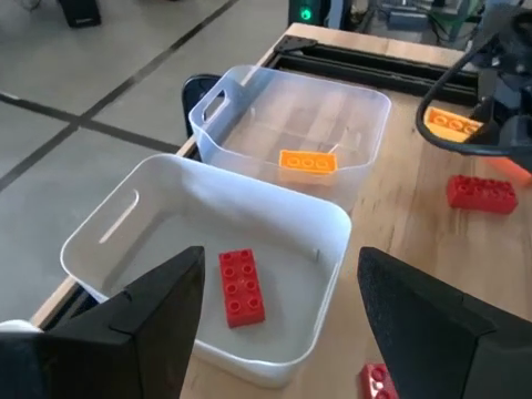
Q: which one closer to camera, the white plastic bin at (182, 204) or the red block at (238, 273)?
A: The red block
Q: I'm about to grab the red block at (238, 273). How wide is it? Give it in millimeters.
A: 29 mm
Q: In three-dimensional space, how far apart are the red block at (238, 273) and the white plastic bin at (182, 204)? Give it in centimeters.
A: 10.1 cm
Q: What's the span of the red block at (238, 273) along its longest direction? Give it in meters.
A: 0.065 m
